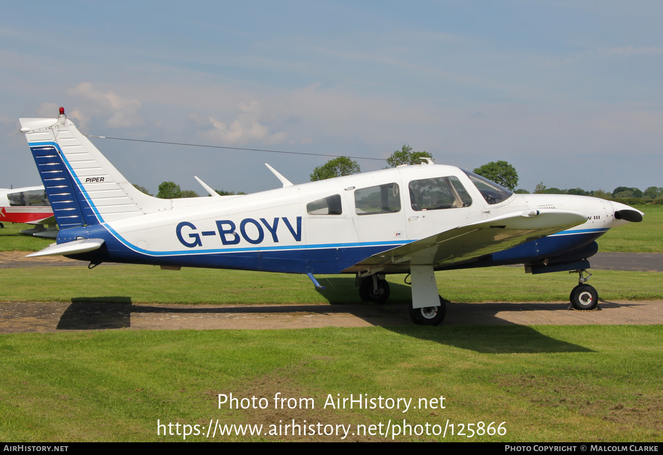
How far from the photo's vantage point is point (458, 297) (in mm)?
10797

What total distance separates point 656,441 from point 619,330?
434 cm

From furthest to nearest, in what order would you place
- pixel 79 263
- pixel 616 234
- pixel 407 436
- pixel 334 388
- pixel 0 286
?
pixel 616 234, pixel 79 263, pixel 0 286, pixel 334 388, pixel 407 436

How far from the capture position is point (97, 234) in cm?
826

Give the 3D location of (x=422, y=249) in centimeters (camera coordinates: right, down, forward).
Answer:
(130, 32, 708)

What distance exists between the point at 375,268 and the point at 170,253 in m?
3.48

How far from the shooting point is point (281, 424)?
14.0ft

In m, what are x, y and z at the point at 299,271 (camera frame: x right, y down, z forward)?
(-0.55, 0.76, 8.63)

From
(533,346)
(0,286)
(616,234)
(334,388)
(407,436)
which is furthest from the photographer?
(616,234)

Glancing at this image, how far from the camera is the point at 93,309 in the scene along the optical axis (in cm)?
902

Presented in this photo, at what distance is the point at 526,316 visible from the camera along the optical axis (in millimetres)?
9039

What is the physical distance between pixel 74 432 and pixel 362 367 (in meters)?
3.04

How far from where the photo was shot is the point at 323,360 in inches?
238

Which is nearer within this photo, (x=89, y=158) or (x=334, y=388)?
(x=334, y=388)

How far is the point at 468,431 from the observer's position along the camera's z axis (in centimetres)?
418

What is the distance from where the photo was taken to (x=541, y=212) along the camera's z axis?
5816mm

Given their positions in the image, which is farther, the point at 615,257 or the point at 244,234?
the point at 615,257

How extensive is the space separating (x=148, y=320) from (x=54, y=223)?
20.4 m

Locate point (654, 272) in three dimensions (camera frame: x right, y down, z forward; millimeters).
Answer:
(10010, 1402, 15359)

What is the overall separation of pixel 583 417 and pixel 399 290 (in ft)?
24.6

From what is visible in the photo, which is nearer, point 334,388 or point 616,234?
point 334,388

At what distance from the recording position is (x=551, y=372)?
18.4 feet

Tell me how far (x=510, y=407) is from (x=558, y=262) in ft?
18.1
